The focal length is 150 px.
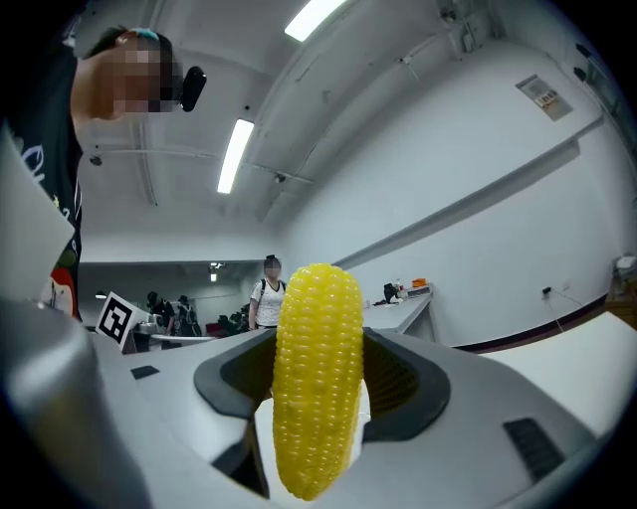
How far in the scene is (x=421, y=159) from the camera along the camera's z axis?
4.127 feet

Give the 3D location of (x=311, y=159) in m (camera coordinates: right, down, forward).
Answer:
(-0.145, -1.546, 2.189)

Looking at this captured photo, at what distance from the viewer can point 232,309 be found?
190.87 inches

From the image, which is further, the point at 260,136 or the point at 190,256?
the point at 190,256

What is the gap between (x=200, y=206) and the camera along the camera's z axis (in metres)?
2.668

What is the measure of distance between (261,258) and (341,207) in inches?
84.16

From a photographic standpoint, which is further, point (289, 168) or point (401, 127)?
point (289, 168)

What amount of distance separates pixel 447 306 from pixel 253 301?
207.3cm

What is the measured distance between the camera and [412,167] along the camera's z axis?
4.414ft

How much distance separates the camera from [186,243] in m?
2.364

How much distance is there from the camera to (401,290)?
57.03 inches

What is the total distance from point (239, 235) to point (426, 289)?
3463 millimetres

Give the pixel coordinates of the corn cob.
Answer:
(317, 369)

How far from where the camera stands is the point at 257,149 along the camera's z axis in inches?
73.98

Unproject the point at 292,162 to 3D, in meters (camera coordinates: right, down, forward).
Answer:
(-0.481, -1.603, 2.340)

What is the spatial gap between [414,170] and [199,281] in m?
6.333

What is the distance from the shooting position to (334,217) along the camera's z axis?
2.257 meters
